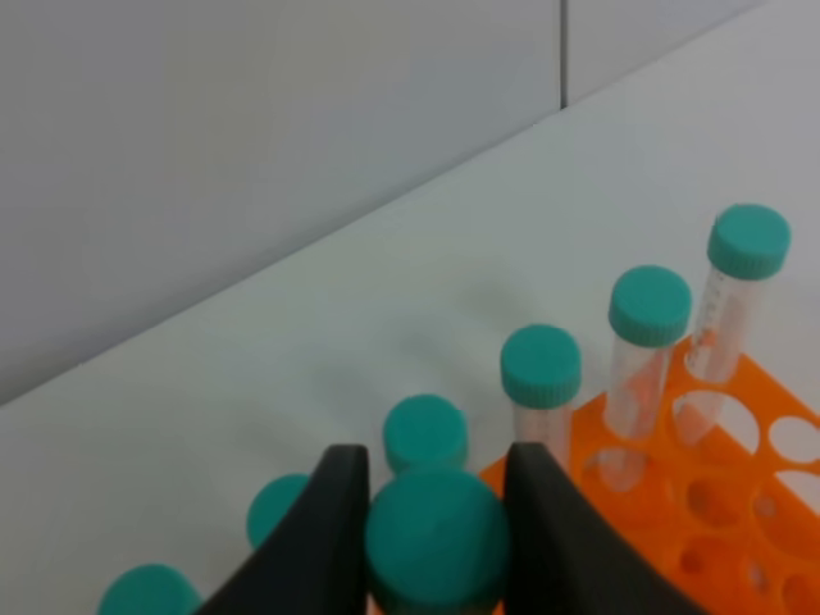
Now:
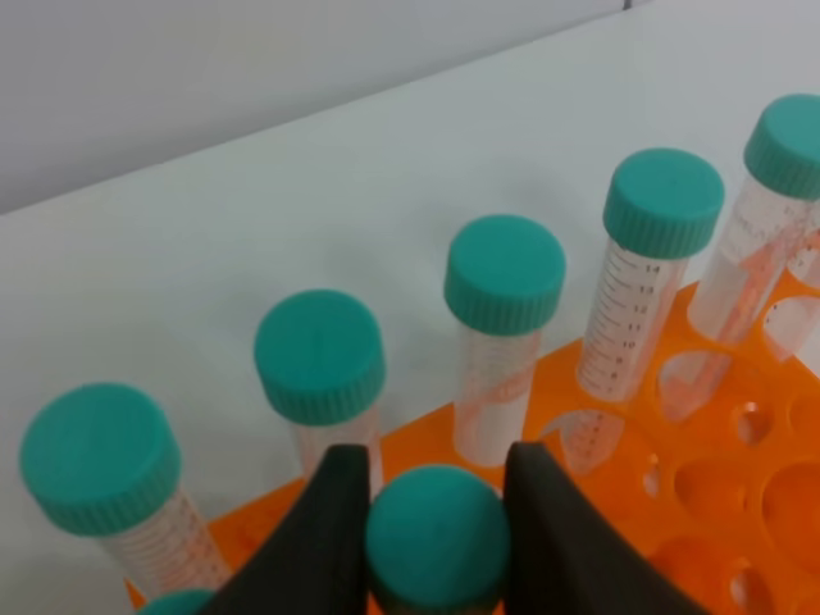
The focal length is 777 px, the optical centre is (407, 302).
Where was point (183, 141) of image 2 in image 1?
[198, 284]
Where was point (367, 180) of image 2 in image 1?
[355, 297]
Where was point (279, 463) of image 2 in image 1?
hidden
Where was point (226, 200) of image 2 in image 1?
[239, 334]
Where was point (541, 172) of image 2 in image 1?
[503, 270]
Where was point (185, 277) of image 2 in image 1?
[212, 410]
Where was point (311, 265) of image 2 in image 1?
[316, 384]
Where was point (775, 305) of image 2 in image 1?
[682, 395]
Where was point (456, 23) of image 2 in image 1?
[417, 144]
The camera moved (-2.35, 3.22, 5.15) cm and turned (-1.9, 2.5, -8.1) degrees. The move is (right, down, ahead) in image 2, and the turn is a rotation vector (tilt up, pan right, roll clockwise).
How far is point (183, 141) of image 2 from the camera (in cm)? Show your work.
In image 1: (198, 284)
Lens distortion: small
Corrected for the turn = (198, 284) rotated by (1.9, -2.5, 8.1) degrees = (167, 226)
Disparity in y = 226 - 141 = 85 px
Pixels from centre = 226 - 302 = -76 px
Depth = (focal length * move down - pixels from centre * move ahead) / disparity = (777 * 3.22 - (-76) * 5.15) / 85 = (2501.94 - (-391.4)) / 85 = 2893.34 / 85 = 34.0 cm
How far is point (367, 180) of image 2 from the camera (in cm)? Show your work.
In image 1: (355, 297)
Lens distortion: small
Corrected for the turn = (355, 297) rotated by (1.9, -2.5, 8.1) degrees = (324, 262)
Disparity in y = 262 - 180 = 82 px
Pixels from centre = 262 - 302 = -40 px
Depth = (focal length * move down - pixels from centre * move ahead) / disparity = (777 * 3.22 - (-40) * 5.15) / 82 = (2501.94 - (-206)) / 82 = 2707.94 / 82 = 33.0 cm
